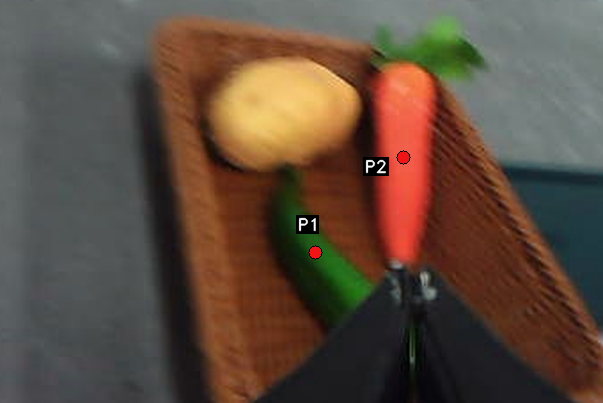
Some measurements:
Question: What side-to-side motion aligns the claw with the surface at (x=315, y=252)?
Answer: 0.049 metres to the left.

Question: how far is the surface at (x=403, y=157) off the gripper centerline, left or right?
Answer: 0.005 metres to the left.

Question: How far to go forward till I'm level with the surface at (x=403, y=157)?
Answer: 0.329 metres.

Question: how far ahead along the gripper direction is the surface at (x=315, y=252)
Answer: 0.244 metres.

